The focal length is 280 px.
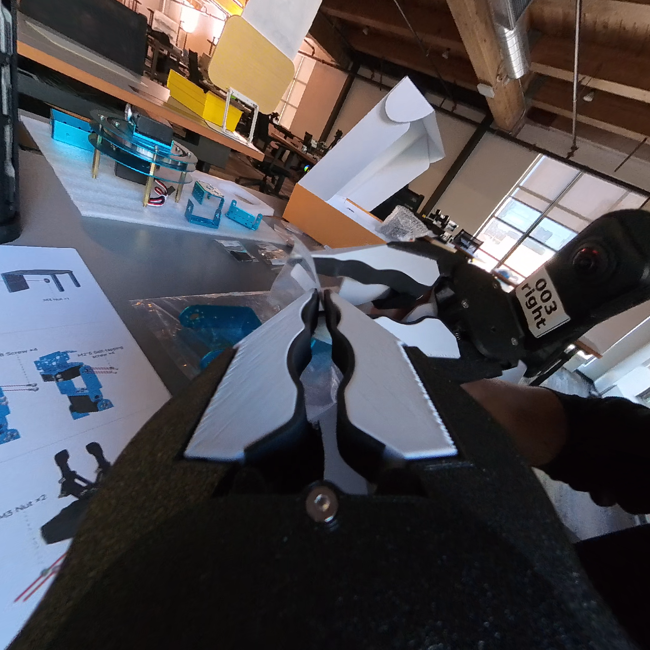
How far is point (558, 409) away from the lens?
0.350 metres

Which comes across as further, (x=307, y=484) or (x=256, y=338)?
(x=307, y=484)

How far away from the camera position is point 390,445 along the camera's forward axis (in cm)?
6.6

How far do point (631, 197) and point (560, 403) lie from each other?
265.34 inches

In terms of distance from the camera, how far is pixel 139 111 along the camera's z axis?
343 mm

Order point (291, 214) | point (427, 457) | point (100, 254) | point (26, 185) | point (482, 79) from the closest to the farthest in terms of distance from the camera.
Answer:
point (427, 457)
point (100, 254)
point (26, 185)
point (291, 214)
point (482, 79)

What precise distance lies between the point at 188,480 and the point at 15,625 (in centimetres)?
11.8

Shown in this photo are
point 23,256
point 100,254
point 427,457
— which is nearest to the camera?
point 427,457

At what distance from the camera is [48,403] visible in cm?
15.9

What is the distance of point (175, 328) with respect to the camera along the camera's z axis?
0.246 meters

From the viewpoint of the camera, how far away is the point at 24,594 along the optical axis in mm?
109

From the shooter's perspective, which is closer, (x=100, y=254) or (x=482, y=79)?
(x=100, y=254)

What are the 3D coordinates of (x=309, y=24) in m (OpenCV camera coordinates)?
(-0.065, -1.192, 1.106)

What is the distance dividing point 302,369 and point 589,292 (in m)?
0.159

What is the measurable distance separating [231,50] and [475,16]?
148.23 inches

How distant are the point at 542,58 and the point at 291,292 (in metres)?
5.819

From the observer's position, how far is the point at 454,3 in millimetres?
3031

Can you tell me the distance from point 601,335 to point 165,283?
6763mm

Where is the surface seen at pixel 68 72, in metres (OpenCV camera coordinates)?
(-0.748, -0.736, 0.818)

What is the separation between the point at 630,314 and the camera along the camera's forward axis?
470.4cm

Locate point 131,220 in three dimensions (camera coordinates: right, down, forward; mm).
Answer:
(-233, -126, 341)

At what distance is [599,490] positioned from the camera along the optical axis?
32.0 cm

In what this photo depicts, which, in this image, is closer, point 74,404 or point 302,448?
point 74,404
